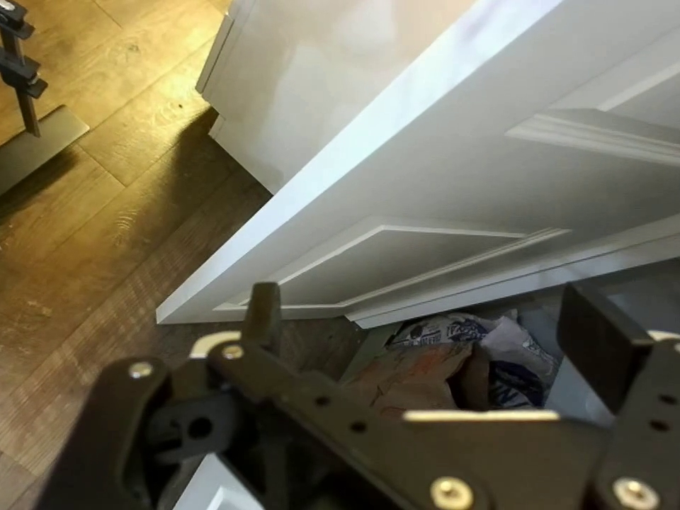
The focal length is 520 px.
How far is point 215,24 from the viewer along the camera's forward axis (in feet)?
4.727

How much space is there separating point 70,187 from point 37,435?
536 millimetres

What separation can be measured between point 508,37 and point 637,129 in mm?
183

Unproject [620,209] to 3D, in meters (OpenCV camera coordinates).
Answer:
(0.318, -0.052, 0.601)

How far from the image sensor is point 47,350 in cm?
108.2

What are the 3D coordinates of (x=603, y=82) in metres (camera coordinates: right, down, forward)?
(0.154, -0.101, 0.309)

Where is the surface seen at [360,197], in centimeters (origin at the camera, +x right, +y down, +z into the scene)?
(1.8, -5.0, 45.0)

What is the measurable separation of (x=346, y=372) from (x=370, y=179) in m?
1.023

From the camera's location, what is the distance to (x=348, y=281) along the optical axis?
0.867 metres

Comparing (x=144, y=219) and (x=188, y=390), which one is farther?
(x=144, y=219)

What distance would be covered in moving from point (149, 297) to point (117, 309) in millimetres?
76

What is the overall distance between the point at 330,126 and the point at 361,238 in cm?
55.0

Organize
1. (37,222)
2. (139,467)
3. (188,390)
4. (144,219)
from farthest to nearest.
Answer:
1. (144,219)
2. (37,222)
3. (188,390)
4. (139,467)

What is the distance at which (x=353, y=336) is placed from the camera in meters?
1.417

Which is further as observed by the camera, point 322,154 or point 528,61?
point 322,154

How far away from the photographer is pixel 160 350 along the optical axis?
1184 millimetres

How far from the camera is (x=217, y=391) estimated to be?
110 mm

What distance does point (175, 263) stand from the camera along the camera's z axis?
1245 mm

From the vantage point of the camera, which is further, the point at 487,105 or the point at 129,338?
the point at 129,338

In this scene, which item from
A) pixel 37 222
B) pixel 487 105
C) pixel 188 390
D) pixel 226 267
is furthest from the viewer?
pixel 37 222

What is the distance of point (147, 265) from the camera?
3.988ft

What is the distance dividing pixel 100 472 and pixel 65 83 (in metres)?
1.359

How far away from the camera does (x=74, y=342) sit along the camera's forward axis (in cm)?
110.9
